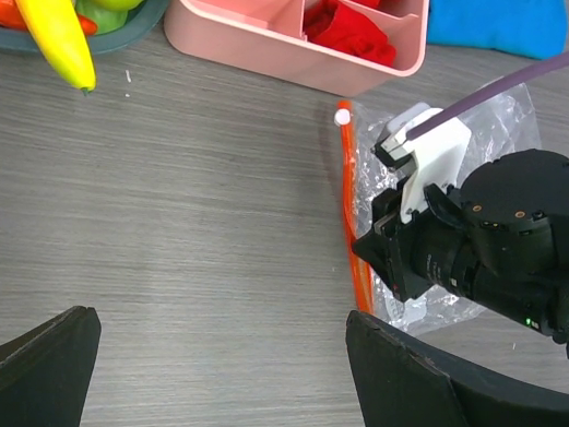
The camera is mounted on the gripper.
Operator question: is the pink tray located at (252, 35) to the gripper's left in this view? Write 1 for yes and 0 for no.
0
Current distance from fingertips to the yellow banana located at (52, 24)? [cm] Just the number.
22.6
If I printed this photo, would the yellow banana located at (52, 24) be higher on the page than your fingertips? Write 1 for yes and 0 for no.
1
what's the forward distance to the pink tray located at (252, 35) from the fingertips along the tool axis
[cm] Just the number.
27.8
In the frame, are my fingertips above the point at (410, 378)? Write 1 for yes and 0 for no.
1
